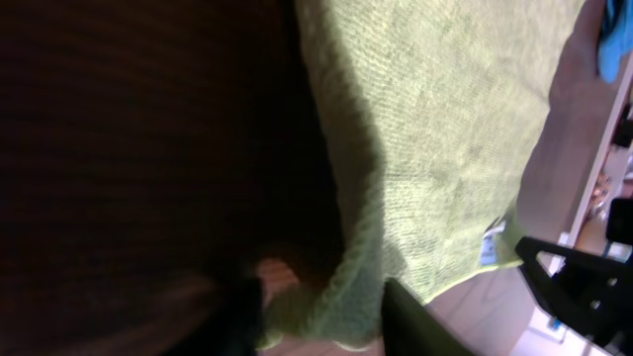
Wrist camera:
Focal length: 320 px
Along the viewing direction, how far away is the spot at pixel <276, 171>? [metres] 0.091 m from the camera.
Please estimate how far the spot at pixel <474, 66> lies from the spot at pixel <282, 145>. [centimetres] Straight line: 11.6 cm.
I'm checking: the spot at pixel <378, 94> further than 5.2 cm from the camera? Yes.
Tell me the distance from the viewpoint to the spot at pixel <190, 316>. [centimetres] Roughly 8.4 cm.
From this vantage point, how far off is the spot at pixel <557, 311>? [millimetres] Estimated at 248 mm.
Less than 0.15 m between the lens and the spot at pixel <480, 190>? No.
